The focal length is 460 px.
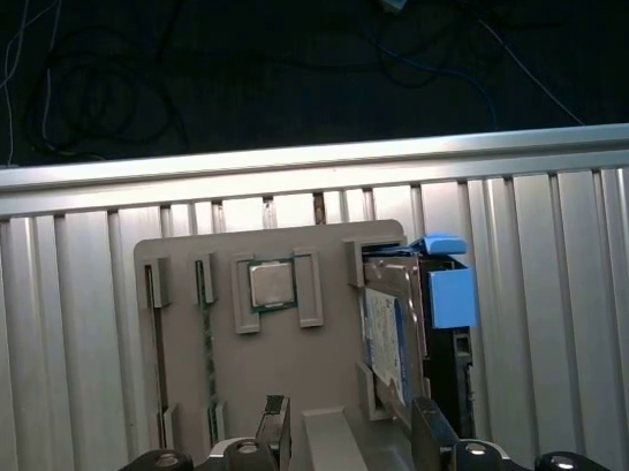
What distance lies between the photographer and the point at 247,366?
34.4cm

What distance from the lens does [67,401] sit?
0.340 metres

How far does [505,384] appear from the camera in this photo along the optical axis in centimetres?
36.7

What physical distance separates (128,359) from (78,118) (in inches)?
40.10

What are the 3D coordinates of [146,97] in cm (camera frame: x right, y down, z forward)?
(-43.1, -35.6, 117.7)

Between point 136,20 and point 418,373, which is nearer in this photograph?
point 418,373

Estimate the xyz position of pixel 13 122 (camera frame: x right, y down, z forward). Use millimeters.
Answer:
(-763, -286, 1154)

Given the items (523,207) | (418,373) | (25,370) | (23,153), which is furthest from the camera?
(23,153)

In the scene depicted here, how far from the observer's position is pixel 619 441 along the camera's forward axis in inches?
14.61

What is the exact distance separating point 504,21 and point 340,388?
127.8 centimetres

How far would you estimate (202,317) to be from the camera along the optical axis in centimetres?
32.1

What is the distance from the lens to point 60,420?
1.113 feet

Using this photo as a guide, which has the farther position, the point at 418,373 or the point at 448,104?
the point at 448,104

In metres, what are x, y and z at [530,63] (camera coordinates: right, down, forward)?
(0.610, -0.485, 1.274)

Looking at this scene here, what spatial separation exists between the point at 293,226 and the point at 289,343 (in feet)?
0.297

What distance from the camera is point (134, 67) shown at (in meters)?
1.177

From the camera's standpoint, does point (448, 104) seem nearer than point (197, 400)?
No

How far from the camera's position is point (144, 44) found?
118.0 cm

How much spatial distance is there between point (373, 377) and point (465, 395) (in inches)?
4.66

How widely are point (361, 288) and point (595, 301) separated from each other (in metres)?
0.205

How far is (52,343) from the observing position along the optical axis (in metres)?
0.342

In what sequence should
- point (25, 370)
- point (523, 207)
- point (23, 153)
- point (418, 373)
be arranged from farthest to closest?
point (23, 153)
point (523, 207)
point (25, 370)
point (418, 373)

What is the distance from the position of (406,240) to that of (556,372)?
6.70 inches
